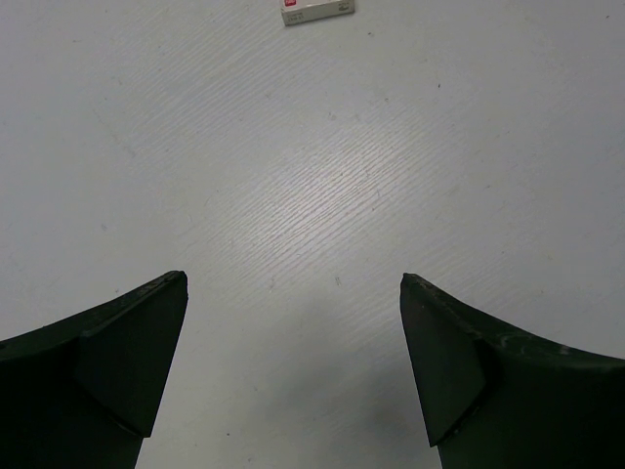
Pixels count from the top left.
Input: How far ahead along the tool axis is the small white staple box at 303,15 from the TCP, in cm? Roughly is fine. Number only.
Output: 23
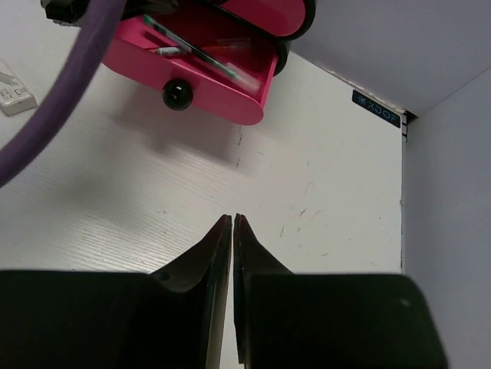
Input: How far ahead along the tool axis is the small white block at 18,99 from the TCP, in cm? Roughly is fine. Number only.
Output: 18
